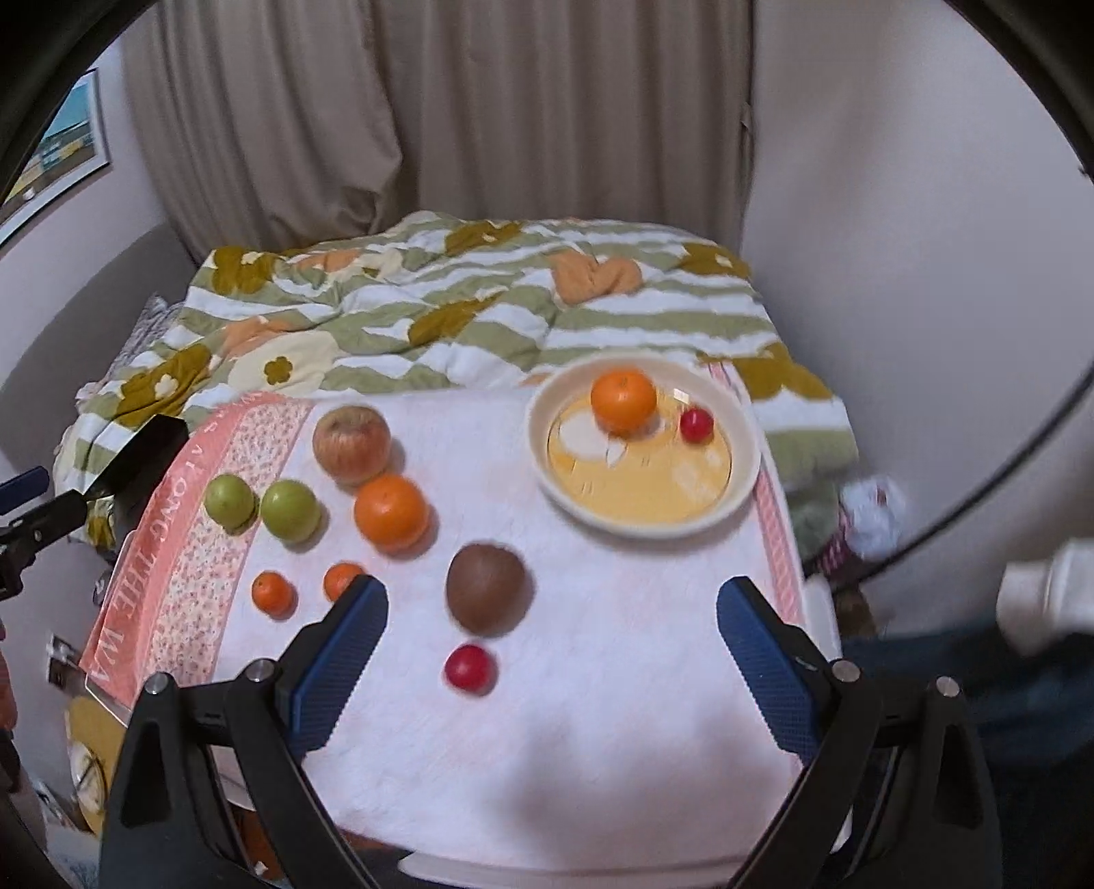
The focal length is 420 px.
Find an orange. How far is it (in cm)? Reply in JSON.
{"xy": [624, 396], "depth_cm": 34.5}
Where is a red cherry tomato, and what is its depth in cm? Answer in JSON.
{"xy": [469, 668], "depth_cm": 23.9}
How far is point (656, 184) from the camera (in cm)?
117.8
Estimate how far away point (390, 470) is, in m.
0.367
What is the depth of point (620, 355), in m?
0.398
